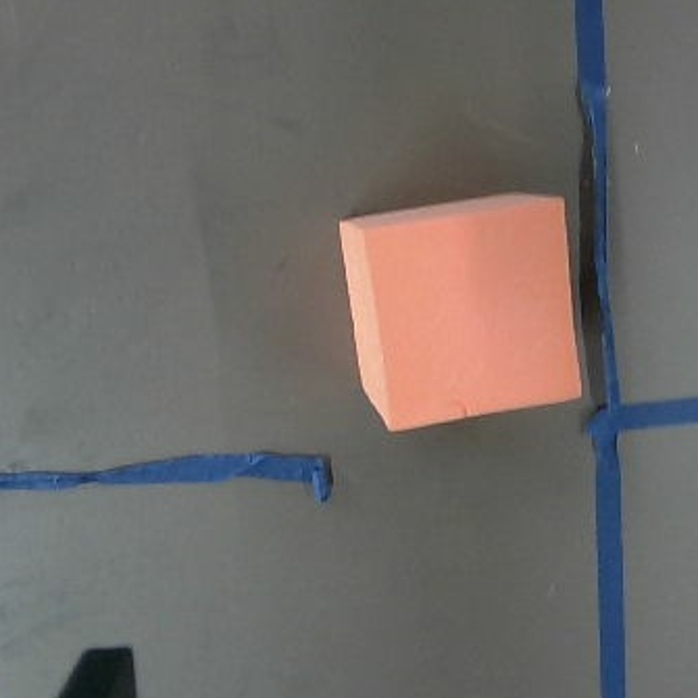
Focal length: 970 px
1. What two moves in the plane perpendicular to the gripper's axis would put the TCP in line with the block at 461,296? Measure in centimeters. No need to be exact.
It's 2 cm right and 5 cm up.
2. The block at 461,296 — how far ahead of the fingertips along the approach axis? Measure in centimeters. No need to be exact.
Roughly 13 cm.
